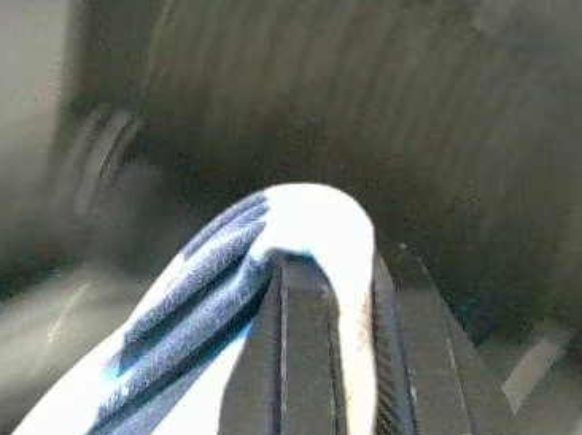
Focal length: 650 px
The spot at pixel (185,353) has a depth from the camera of 10.7 cm.
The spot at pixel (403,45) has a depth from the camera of 41.6 cm.
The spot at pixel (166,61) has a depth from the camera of 50.4 cm.
